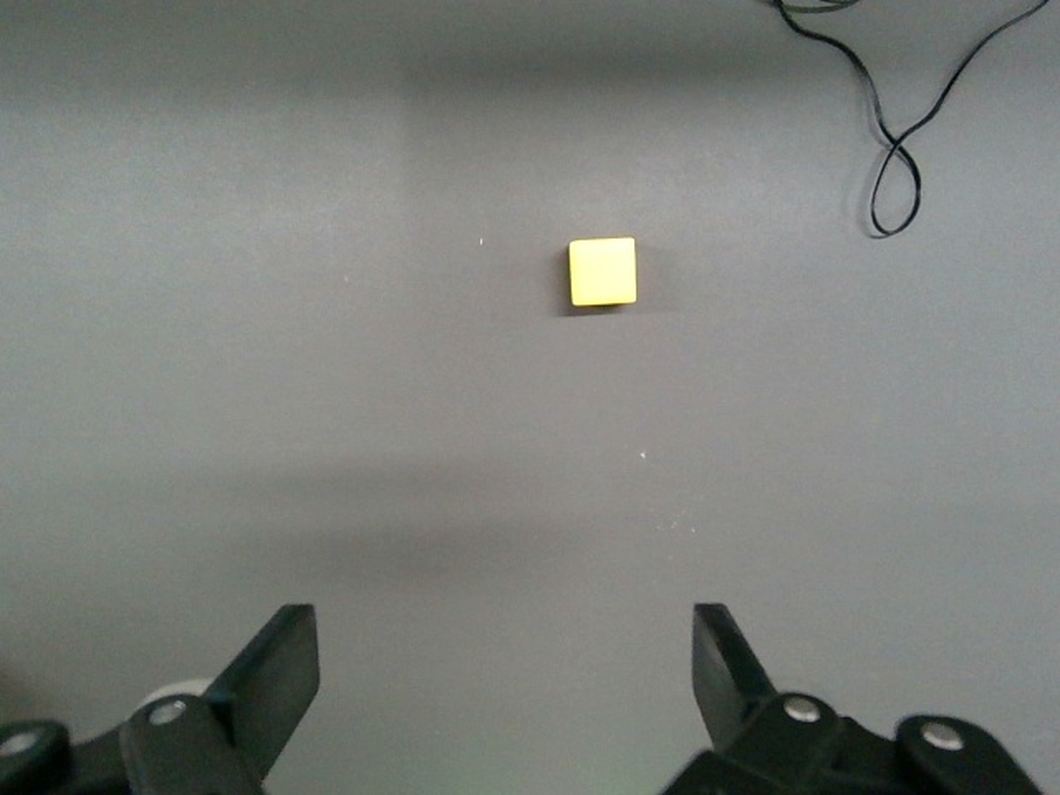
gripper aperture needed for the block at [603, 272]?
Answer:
About 5.3 cm across.
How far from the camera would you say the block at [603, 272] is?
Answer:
Roughly 50.1 cm.
